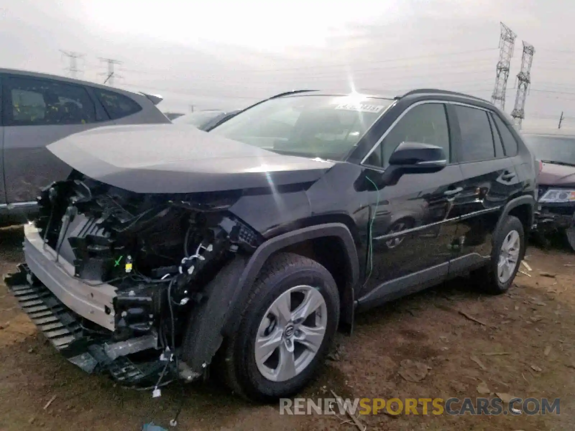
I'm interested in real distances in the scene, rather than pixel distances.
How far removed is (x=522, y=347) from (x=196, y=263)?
283cm

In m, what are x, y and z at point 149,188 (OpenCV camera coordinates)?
(-0.63, -0.12, 2.24)

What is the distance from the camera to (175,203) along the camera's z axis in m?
2.35

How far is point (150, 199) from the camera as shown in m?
2.51

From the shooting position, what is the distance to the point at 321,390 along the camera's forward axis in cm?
296

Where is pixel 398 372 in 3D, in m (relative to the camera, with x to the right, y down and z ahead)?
(0.73, 1.04, 3.27)

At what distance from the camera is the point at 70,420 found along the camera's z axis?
2.51m

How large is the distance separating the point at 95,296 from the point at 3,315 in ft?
5.50

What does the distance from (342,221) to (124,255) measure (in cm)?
123

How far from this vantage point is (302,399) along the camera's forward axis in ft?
9.38

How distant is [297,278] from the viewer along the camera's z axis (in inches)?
104

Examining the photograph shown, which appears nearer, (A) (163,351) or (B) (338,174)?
(A) (163,351)

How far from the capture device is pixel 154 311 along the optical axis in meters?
2.27

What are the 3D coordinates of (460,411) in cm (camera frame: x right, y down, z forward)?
(103, 117, 294)

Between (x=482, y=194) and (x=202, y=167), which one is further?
(x=482, y=194)

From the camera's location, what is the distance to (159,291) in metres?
2.29

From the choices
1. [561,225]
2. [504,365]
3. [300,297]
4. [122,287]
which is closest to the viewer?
[122,287]

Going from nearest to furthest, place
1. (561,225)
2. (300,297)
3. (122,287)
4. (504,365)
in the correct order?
(122,287)
(300,297)
(504,365)
(561,225)

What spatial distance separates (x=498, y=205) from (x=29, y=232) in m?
3.77

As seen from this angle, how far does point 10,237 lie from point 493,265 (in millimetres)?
5137

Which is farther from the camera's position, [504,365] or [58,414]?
[504,365]

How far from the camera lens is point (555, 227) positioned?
275 inches

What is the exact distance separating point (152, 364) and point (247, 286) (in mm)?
575
